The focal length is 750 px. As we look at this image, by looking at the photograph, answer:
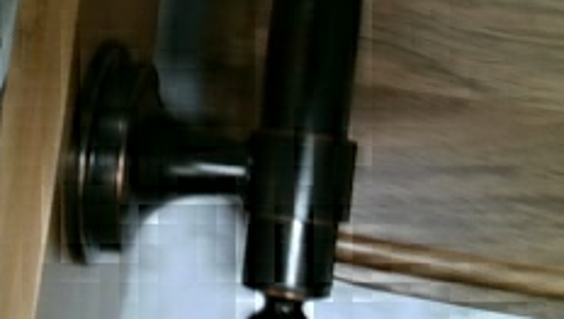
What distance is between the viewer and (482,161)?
0.798 feet

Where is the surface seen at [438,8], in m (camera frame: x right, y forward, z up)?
(0.051, 0.243, 0.049)

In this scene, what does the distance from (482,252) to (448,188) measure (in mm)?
23

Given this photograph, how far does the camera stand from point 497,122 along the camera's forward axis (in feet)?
0.797

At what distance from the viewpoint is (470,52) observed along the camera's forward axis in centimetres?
24.3

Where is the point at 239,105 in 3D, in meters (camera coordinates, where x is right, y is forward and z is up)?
(-0.014, 0.244, 0.017)

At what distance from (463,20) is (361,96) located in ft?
0.135

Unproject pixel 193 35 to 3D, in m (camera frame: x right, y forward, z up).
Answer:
(-0.029, 0.245, 0.041)

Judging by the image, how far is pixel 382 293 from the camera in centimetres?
25.6

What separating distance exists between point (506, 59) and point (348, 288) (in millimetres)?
92

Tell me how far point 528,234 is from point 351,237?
0.184 ft

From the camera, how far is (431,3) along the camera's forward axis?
0.799 feet

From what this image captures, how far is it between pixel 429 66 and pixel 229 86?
0.213 ft

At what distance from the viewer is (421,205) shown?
243 millimetres

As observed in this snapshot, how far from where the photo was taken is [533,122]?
243mm

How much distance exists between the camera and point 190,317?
10.13 inches

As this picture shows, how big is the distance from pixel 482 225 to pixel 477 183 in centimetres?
1.3

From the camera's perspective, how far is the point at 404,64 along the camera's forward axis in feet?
0.799
